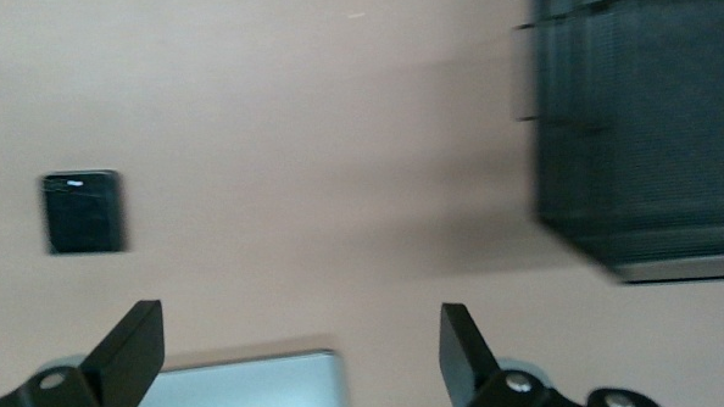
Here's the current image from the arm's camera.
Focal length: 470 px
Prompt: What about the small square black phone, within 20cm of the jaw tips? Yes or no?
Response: No

